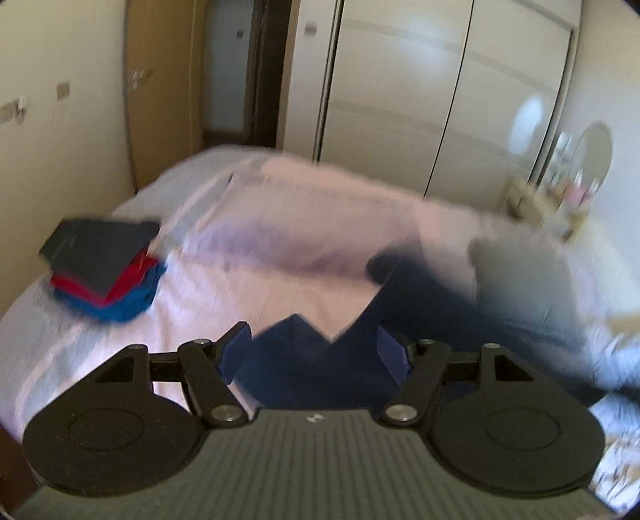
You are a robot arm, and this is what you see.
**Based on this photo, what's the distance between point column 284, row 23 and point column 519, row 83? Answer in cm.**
196.7

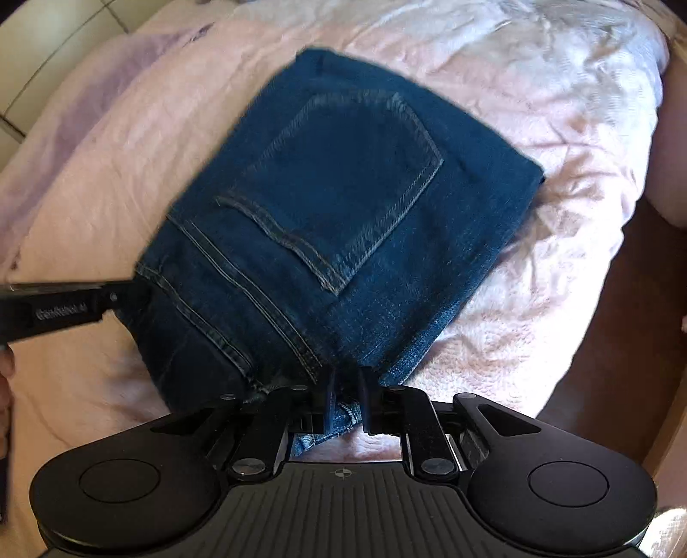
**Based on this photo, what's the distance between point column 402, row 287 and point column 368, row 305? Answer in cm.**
2.3

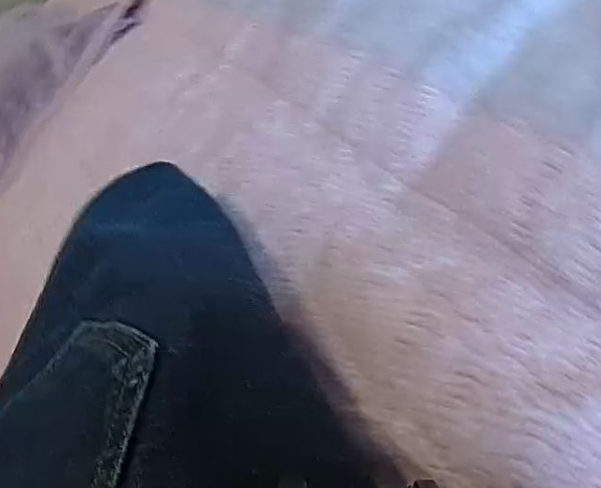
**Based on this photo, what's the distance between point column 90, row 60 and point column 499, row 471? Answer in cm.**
62.7

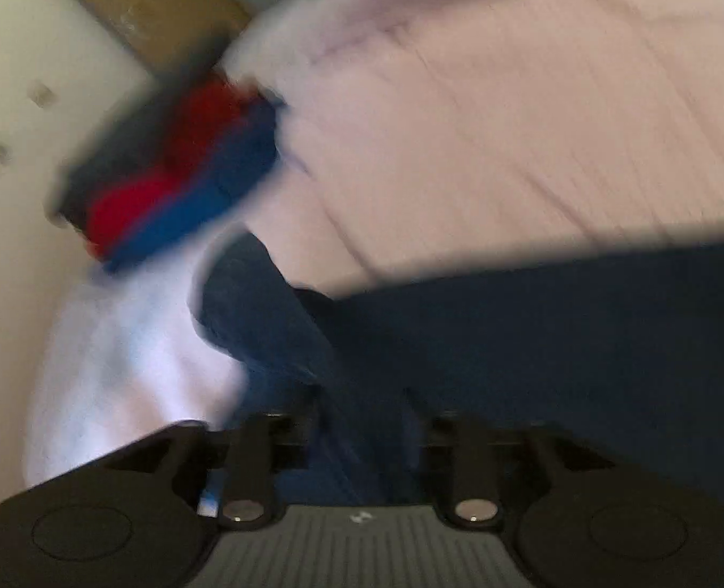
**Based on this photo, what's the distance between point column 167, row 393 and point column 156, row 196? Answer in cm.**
25.0

